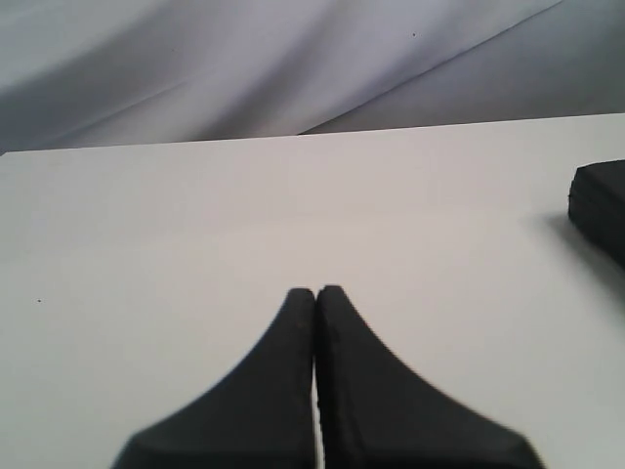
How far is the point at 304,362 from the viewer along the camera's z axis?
0.081m

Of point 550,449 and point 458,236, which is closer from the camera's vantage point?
point 550,449

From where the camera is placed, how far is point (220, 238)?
19.52 inches

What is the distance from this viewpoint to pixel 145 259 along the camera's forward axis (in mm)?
477

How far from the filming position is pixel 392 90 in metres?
0.965

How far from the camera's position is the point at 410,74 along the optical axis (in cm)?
94.8

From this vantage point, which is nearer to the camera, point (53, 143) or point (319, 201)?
point (319, 201)

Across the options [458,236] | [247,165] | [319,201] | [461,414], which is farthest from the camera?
[247,165]

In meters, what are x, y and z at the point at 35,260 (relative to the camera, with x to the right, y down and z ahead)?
(-0.277, 0.048, 0.489)

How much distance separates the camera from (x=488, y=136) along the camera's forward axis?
649 millimetres

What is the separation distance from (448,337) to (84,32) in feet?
2.822

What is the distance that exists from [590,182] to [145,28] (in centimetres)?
79.1

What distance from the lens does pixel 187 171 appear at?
0.639 metres

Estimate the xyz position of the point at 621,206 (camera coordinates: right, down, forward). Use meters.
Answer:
(0.248, -0.005, 0.388)

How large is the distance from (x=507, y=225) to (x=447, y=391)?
210 millimetres

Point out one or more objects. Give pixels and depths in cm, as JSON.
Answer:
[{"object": "case", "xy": [601, 209], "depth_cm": 40.9}]

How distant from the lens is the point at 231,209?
54.3 centimetres

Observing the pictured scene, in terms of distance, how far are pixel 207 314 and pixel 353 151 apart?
1.076 ft
